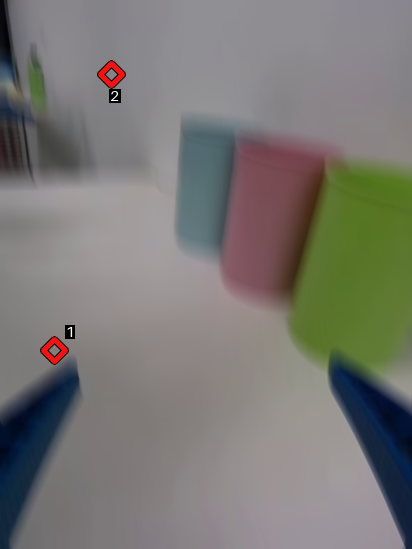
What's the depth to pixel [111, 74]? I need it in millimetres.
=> Around 1239 mm.
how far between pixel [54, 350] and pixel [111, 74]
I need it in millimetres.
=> Around 1207 mm.
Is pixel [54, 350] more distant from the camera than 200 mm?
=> Yes.
